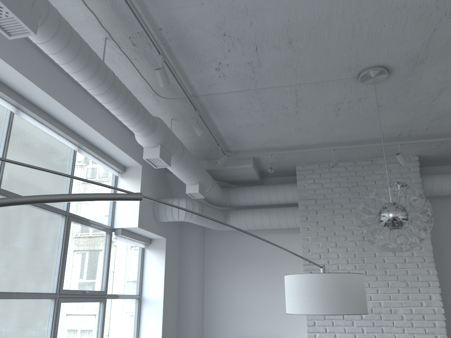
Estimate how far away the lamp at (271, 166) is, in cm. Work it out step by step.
Endpoints: (269, 155), (273, 172)
Physical size ≈ 23.3 cm
Apparent size = √((273 - 269)² + (172 - 155)²) = 17 px
Focal length ≈ 390 px
Depth = focal length · physical size / apparent size = 390 · 23.3 / 17 = 534.5 cm
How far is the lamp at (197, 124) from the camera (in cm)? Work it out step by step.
Endpoints: (195, 110), (202, 133)
Physical size ≈ 24.7 cm
Apparent size = √((202 - 195)² + (133 - 110)²) = 24 px
Depth = focal length · physical size / apparent size = 390 · 24.7 / 24 = 401.4 cm
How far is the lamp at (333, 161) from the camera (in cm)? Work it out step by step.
Endpoints: (333, 150), (329, 167)
Physical size ≈ 22.9 cm
Apparent size = √((333 - 329)² + (167 - 150)²) = 17 px
Depth = focal length · physical size / apparent size = 390 · 22.9 / 17 = 525.4 cm
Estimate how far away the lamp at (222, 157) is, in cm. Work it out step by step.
Endpoints: (221, 147), (217, 166)
Physical size ≈ 24.4 cm
Apparent size = √((221 - 217)² + (166 - 147)²) = 19 px
Depth = focal length · physical size / apparent size = 390 · 24.4 / 19 = 500.8 cm
